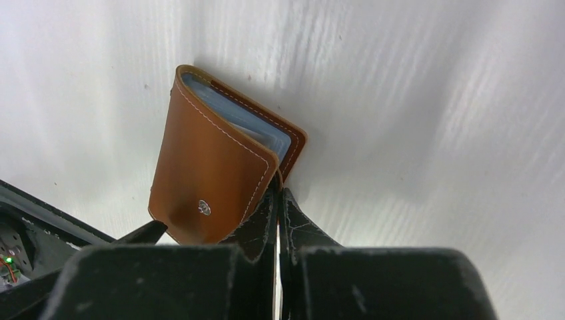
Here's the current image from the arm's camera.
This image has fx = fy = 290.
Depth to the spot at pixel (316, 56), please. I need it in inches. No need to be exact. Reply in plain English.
5 inches, roughly.
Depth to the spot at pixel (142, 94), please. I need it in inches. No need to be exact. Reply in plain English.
7 inches, roughly.
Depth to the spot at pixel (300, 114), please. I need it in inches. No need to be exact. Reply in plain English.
5 inches, roughly.
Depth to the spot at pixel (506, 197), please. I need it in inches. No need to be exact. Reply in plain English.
5 inches, roughly.
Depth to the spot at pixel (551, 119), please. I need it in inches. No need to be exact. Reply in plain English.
4 inches, roughly.
